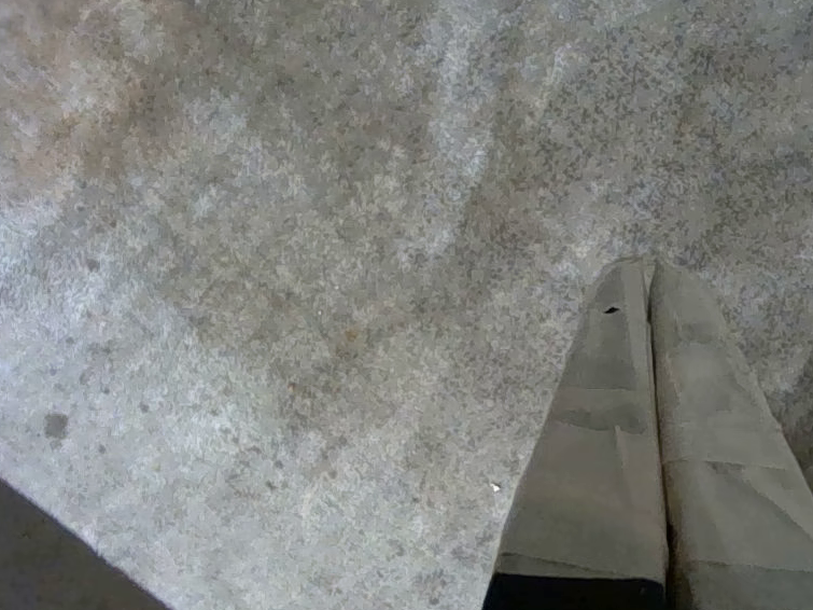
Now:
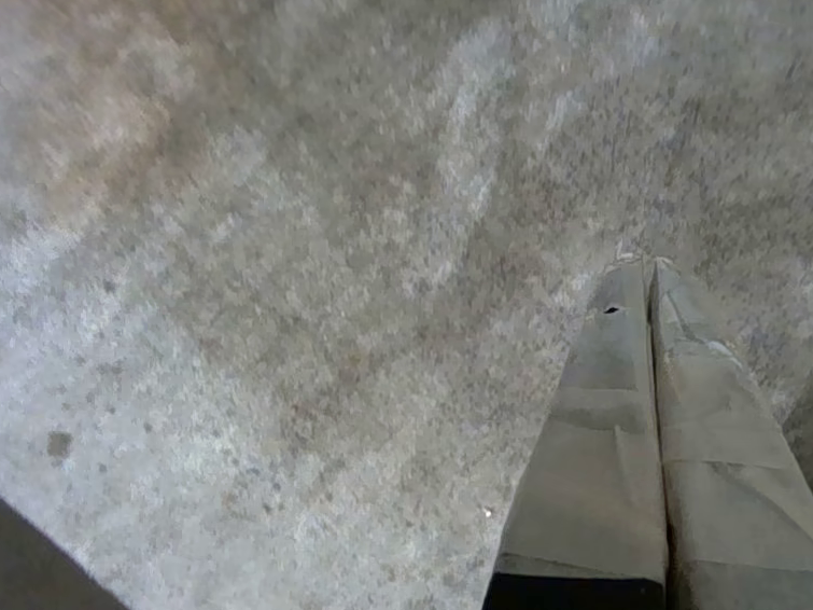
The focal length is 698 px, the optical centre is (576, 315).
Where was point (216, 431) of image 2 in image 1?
[214, 410]
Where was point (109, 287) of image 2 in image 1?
[92, 264]
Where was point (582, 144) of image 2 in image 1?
[583, 101]
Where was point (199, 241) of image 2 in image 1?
[182, 215]
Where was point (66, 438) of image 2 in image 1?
[62, 419]
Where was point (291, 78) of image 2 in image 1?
[267, 35]
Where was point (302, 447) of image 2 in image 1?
[302, 425]
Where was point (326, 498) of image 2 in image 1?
[330, 475]
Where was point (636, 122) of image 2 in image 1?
[642, 74]
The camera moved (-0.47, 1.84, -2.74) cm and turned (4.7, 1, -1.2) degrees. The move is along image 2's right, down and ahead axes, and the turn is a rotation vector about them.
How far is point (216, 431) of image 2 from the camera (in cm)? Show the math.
In image 1: (214, 410)
Lens distortion: small
Without the rotation = (214, 410) rotated by (-4.7, -1, 1.2) degrees = (190, 462)
Shift in y = 462 - 431 = 31 px
Pixels from centre = 462 - 315 = 147 px
Depth = (focal length · move down - pixels from centre · move ahead) / shift = (698 · 1.84 - 147 · (-2.74)) / 31 = (1284.32 - (-402.78)) / 31 = 1687.1 / 31 = 54.4 cm
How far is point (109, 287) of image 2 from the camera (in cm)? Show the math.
In image 1: (92, 264)
Lens distortion: small
Without the rotation = (92, 264) rotated by (-4.7, -1, 1.2) degrees = (76, 311)
Shift in x = 76 - 109 = -33 px
Pixels from centre = 76 - 576 = -500 px
Depth = (focal length · move right - pixels from centre · move ahead) / shift = (698 · (-0.47) - (-500) · (-2.74)) / (-33) = (-328.06 - 1370) / (-33) = -1698.06 / (-33) = 51.5 cm
